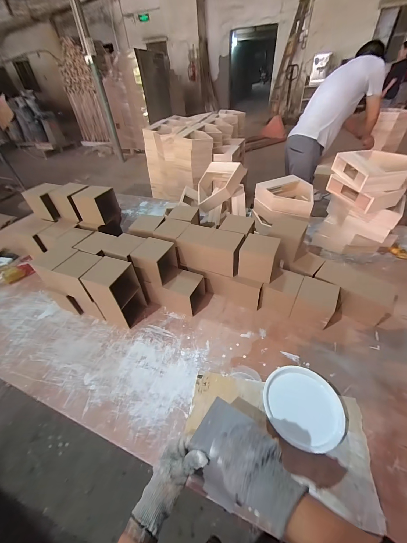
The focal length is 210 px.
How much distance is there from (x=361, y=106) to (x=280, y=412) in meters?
2.37

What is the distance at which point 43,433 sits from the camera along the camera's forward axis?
47.50 inches

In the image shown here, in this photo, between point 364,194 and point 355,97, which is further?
point 355,97

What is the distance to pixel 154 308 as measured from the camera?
81.8 cm

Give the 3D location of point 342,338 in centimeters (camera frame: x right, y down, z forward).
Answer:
(43.6, 20.9, 67.1)

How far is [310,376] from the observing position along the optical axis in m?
0.54

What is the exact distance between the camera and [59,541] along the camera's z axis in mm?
1007

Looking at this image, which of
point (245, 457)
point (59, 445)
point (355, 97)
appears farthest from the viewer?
point (355, 97)

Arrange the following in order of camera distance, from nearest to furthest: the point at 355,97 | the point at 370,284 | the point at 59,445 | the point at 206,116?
the point at 370,284
the point at 59,445
the point at 355,97
the point at 206,116

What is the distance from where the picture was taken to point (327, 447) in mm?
447

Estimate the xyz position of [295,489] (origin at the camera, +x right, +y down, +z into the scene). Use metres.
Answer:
(0.119, 0.283, 0.277)

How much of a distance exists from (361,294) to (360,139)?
1.98 metres

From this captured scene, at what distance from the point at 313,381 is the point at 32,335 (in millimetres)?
955

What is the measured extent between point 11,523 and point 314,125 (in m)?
2.84

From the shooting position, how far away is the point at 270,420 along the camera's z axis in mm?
484

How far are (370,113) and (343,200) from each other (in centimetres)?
140.6

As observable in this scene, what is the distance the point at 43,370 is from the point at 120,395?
0.29 m

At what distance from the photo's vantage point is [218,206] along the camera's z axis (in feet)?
3.44

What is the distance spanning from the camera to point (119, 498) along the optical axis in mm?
1130

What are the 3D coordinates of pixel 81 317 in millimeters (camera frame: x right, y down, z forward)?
(-461, 174, 808)

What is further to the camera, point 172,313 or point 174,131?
point 174,131

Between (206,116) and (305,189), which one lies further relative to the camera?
(206,116)

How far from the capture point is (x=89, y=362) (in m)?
0.68
